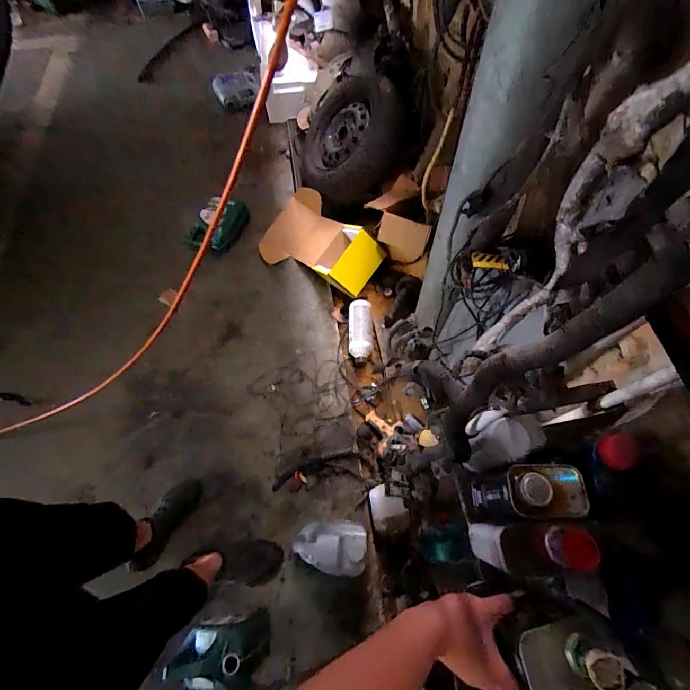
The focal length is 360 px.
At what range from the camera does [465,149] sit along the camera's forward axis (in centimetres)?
70.9

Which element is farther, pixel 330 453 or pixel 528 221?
pixel 330 453

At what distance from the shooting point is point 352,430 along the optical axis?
1285mm

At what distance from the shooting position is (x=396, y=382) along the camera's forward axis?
4.337 feet

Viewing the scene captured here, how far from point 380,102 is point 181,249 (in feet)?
4.520

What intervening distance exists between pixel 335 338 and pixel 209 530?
30.82 inches

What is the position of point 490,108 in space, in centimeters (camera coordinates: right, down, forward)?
(25.6, -41.3, 59.9)

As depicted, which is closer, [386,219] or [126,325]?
[386,219]

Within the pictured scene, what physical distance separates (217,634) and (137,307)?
1.606 m

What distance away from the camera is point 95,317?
74.38 inches

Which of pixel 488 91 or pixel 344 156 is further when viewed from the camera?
pixel 344 156

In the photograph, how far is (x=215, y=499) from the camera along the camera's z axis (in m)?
1.220

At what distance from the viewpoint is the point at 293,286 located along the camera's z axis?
1592 mm

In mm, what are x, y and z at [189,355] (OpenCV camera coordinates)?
(-635, 40, 1507)

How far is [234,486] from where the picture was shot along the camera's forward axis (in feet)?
4.047

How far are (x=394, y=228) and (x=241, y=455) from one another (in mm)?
985

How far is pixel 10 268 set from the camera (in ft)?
5.863

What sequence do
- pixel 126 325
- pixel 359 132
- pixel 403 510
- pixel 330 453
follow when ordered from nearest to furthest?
pixel 403 510, pixel 330 453, pixel 359 132, pixel 126 325

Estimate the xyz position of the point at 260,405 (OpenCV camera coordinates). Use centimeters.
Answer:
(-31.2, 22.3, 136.7)

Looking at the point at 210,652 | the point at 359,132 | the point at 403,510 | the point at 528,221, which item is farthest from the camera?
the point at 359,132

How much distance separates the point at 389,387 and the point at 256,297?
73.1 cm

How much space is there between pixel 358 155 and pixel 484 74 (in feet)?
3.179

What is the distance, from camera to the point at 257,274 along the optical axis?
1654 mm
